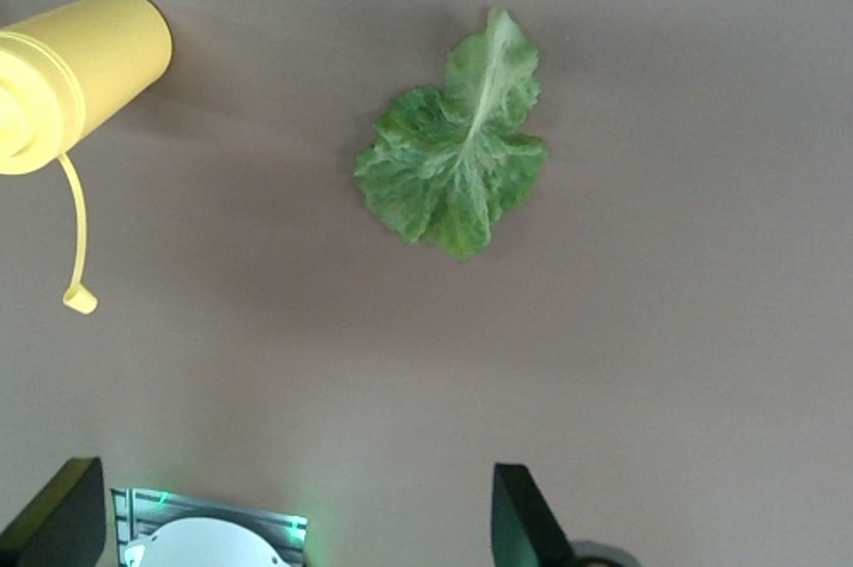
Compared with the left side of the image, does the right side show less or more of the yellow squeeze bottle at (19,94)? less
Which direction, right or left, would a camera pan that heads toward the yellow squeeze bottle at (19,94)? left
